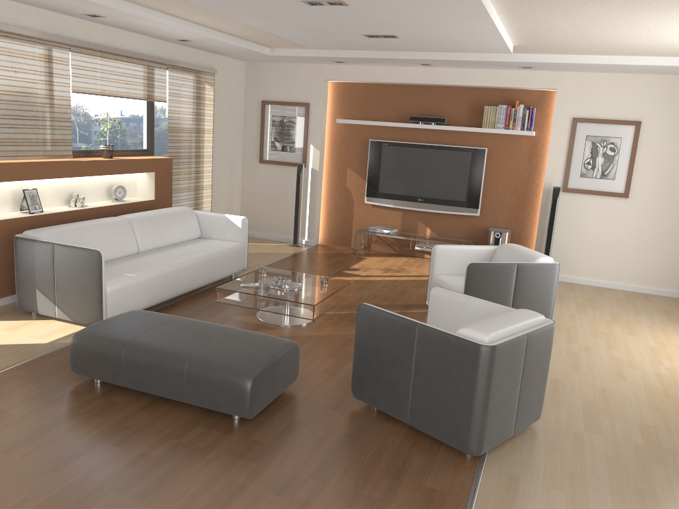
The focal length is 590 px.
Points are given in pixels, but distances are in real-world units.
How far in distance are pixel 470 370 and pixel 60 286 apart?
3274 mm

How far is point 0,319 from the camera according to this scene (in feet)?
15.3

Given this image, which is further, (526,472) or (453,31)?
(453,31)

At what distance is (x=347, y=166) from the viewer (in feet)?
27.4

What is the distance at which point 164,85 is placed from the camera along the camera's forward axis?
6.75m

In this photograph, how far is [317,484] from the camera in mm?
2806

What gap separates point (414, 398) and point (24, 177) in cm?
390

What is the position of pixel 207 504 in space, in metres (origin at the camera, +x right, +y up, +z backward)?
(-0.58, -1.11, -2.61)

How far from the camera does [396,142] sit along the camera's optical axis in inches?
314

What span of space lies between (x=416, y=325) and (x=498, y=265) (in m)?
1.96

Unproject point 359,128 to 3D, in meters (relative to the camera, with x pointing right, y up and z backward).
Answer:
(0.28, 1.76, -8.20)

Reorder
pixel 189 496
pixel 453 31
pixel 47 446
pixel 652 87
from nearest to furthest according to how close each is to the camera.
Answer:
1. pixel 189 496
2. pixel 47 446
3. pixel 453 31
4. pixel 652 87

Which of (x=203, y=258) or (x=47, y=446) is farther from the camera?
(x=203, y=258)

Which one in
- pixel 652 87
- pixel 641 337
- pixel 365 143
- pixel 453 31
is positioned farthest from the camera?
pixel 365 143

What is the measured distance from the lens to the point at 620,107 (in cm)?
680

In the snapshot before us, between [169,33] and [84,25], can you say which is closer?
[84,25]

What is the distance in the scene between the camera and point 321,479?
2850 mm

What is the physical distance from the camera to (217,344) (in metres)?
3.53

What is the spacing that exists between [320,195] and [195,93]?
221 centimetres

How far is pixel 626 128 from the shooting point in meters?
6.81

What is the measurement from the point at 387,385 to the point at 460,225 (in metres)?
4.86

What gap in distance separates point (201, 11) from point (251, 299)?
2566 millimetres

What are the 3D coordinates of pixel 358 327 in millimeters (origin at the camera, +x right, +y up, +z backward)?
(114, -442, -3551)
